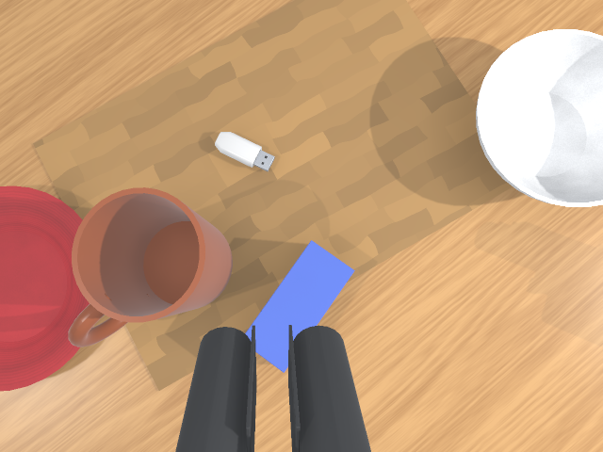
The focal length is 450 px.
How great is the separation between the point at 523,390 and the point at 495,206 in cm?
13.3

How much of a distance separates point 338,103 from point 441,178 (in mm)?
97

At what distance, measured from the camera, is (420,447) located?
0.32 meters

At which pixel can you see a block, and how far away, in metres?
(299, 302), 0.300 metres

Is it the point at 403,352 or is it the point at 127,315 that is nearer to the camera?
the point at 127,315

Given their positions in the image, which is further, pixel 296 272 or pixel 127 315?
pixel 296 272

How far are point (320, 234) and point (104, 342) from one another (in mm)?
179

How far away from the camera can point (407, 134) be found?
1.146 ft

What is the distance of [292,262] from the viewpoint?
1.098 ft

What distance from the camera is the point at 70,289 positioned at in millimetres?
322

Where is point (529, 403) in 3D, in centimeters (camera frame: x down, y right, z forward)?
(12.5, 16.0, 32.8)

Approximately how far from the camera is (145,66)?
0.35 m

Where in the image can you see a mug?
(144, 262)

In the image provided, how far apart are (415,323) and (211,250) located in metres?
0.17

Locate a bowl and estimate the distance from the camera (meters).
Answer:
(571,119), 0.350 meters

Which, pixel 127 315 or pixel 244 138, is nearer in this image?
pixel 127 315

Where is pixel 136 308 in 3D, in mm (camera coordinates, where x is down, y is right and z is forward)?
(48, -95, 254)

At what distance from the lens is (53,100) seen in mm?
347

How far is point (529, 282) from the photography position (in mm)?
339

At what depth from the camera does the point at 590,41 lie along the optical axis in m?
0.32

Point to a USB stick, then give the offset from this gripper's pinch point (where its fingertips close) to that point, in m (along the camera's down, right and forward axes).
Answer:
(243, 151), offset (-0.089, -0.036, 0.221)
